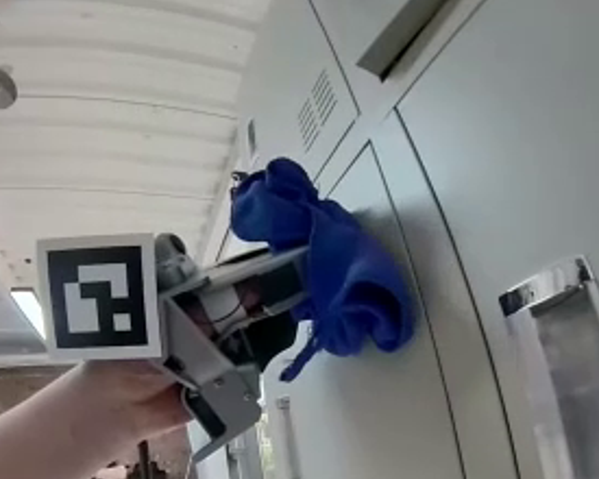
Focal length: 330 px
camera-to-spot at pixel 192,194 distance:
240 cm
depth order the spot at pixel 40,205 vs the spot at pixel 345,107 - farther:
the spot at pixel 40,205
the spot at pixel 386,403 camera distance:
17 cm
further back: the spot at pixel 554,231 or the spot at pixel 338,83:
the spot at pixel 338,83
